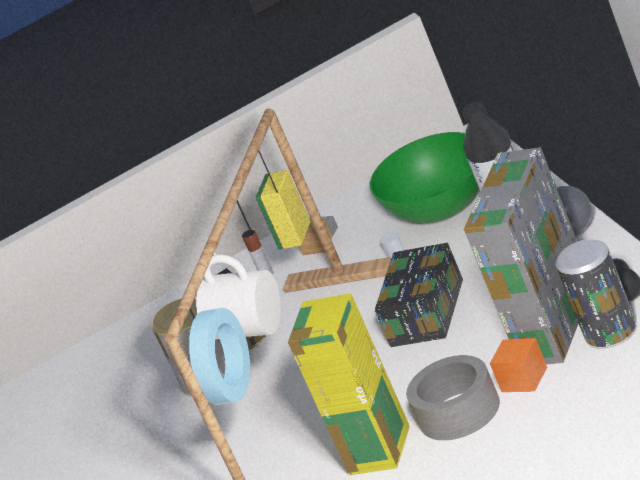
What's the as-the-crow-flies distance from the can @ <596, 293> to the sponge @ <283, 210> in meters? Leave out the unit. 0.47
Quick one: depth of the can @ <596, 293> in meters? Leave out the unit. 3.37
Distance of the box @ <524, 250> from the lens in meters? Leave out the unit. 3.35
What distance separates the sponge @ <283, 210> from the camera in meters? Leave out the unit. 3.63
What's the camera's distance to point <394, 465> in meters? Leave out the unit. 3.37
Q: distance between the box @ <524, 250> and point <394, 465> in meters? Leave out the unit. 0.30
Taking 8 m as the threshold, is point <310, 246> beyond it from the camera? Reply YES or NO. NO.
